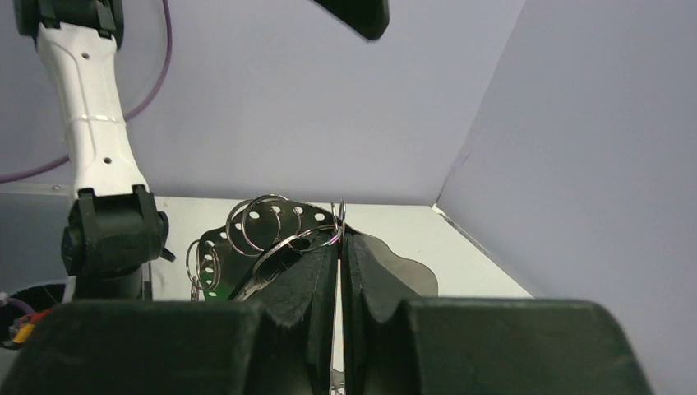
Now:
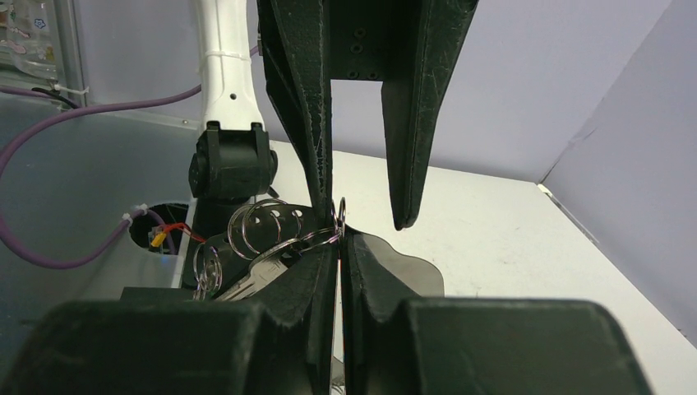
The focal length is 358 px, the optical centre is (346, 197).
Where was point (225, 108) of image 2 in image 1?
[99, 173]
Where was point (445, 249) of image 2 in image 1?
hidden
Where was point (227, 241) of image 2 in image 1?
moved
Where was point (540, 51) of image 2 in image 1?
[414, 91]
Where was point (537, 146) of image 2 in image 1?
[426, 173]
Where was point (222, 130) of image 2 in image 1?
[97, 197]
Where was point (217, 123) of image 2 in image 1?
[90, 190]
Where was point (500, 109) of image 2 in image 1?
[389, 143]
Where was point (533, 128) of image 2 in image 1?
[420, 157]
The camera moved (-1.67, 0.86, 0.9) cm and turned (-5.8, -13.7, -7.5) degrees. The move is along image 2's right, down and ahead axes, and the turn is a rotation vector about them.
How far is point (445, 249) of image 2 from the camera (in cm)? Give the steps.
Same point in image 1: hidden, so can't triangulate
Depth ≈ 58.6 cm
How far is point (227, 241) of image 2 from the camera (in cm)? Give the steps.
Same point in image 1: it moved, so can't triangulate
Depth ≈ 14.4 cm
